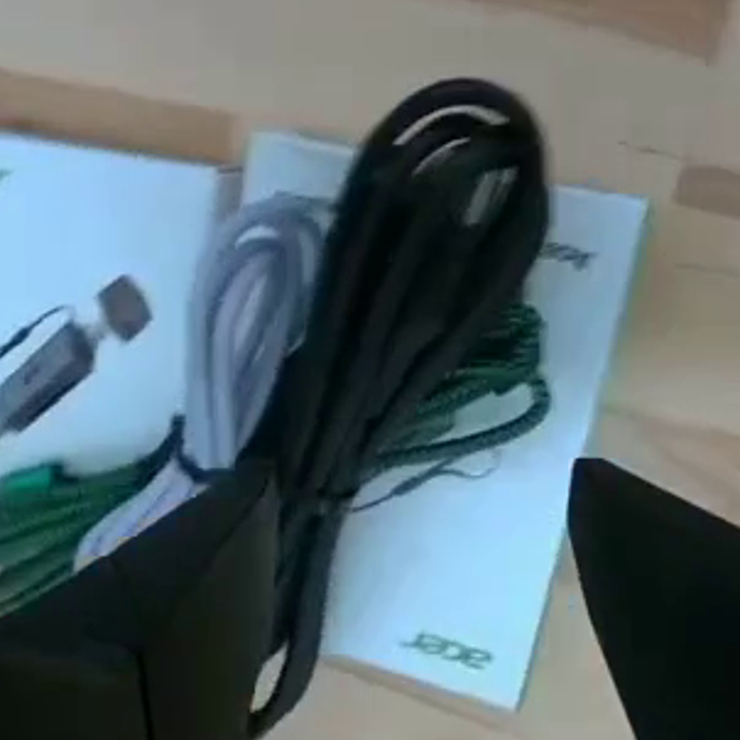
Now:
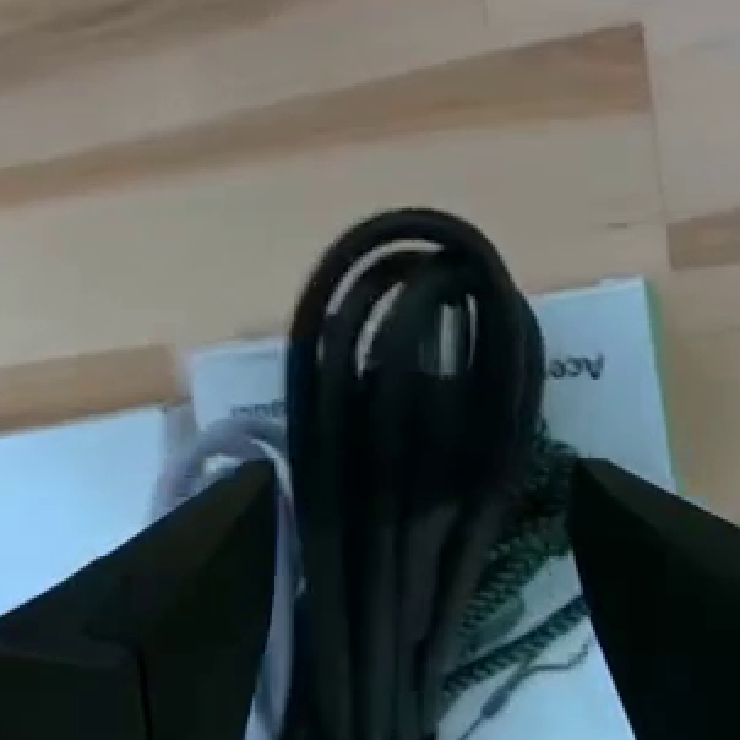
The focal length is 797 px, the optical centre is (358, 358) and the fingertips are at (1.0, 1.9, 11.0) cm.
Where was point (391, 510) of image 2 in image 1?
[391, 309]
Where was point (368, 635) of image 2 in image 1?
[338, 400]
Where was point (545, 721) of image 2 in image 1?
[442, 511]
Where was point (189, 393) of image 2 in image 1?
[243, 164]
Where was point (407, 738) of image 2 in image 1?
[340, 482]
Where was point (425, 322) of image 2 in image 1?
[468, 177]
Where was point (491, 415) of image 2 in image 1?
[489, 270]
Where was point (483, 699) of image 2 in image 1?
[400, 480]
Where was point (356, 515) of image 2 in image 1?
[362, 303]
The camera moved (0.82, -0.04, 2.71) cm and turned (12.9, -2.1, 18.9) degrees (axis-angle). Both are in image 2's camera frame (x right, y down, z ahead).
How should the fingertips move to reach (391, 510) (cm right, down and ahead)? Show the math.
Same point in image 1: (391, 309)
Lens distortion: small
Without the rotation = (391, 309) rotated by (-12.9, 2.1, -18.9) degrees = (432, 473)
Parallax in x = 432 - 391 = 41 px
Pixels from centre = 432 - 358 = 74 px
Depth = (focal length · move right - pixels from centre · move ahead) / parallax = (797 · 0.82 - 74 · 2.71) / 41 = (653.54 - 200.54) / 41 = 453 / 41 = 11.0 cm
Right of the camera = (x - centre x) · depth / focal length = (391 - 358) · 11.0 / 797 = 0.5 cm
Down from the camera = (y - centre y) · depth / focal length = (510 - 358) · 11.0 / 797 = 2.1 cm
From the fingertips = (right, down, depth) - fingertips = (0.5, 2.1, 11.0) - (1.0, 1.9, 11.0) = (-0.5, 0.2, 0.0) cm
If I closed now, would that point be between the fingertips? yes
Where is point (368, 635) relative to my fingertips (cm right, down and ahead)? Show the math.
Same point in image 1: (338, 400)
Lens distortion: small
Without the rotation = (338, 400) rotated by (-12.9, 2.1, -18.9) degrees = (412, 582)
Parallax in y = 582 - 635 = -53 px
Pixels from centre = 582 - 358 = 224 px
Depth = (focal length · move down - pixels from centre · move ahead) / parallax = (797 · (-0.04) - 224 · 2.71) / (-53) = (-31.88 - 607.04) / (-53) = -638.92 / (-53) = 12.1 cm
Right of the camera = (x - centre x) · depth / focal length = (368 - 358) · 12.1 / 797 = 0.2 cm
Down from the camera = (y - centre y) · depth / focal length = (635 - 358) · 12.1 / 797 = 4.2 cm
From the fingertips = (right, down, depth) - fingertips = (0.2, 4.2, 12.1) - (1.0, 1.9, 11.0) = (-0.8, 2.3, 1.1) cm
If I closed now, would that point be between the fingertips? no
